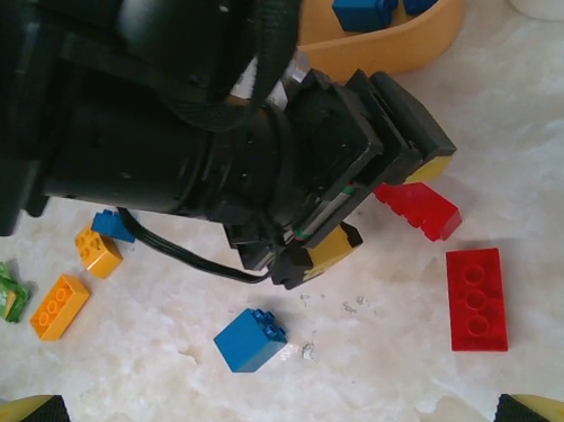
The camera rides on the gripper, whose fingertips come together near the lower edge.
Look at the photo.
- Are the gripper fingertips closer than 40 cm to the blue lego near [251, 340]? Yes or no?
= Yes.
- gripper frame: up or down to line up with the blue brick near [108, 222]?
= down
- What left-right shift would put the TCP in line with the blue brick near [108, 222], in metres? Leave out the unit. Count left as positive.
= 0.166
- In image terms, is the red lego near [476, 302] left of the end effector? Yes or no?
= No.
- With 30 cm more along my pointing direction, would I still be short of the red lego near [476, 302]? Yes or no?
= No.
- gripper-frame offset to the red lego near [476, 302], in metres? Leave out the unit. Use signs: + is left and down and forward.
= [-0.122, 0.076, 0.164]
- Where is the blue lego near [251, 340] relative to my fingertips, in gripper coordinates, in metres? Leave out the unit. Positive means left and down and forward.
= [0.021, 0.131, 0.198]
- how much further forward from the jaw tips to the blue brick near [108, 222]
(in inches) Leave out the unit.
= 13.0
